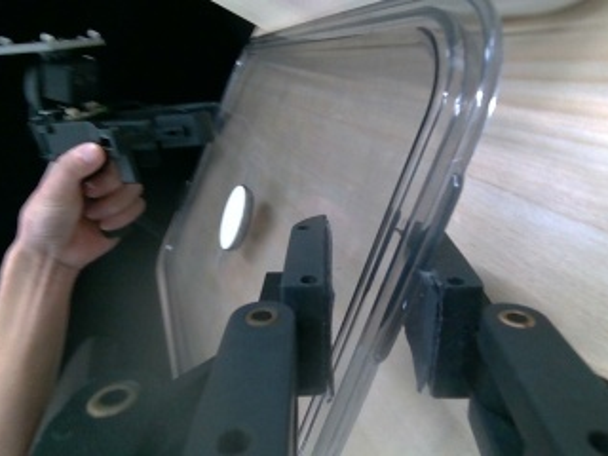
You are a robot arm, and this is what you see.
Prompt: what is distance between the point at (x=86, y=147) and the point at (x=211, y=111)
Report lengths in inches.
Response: 3.9in

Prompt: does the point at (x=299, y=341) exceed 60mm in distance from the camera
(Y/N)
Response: Y

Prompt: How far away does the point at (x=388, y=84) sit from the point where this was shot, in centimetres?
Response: 16.4cm

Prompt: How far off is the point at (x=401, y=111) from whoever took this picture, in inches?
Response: 5.8in

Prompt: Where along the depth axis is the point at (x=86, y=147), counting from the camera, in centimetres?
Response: 30.9cm

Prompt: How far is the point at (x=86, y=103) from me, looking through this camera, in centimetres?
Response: 35.1cm

